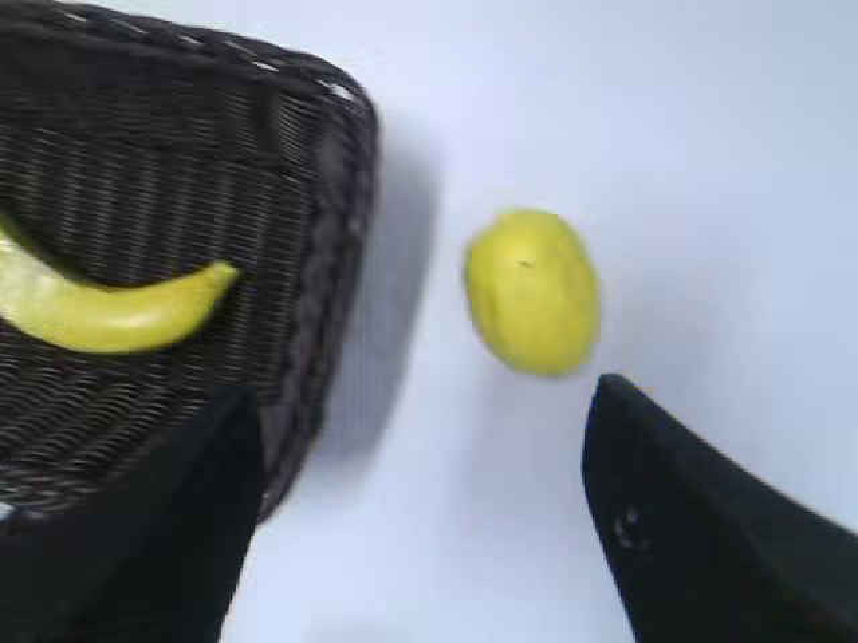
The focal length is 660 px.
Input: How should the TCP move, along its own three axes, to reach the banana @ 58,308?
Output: Left by 6.8 inches / down by 2.5 inches / forward by 7.6 inches
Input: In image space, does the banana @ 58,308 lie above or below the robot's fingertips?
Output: Above
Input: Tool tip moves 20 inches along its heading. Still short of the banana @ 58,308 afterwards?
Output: No
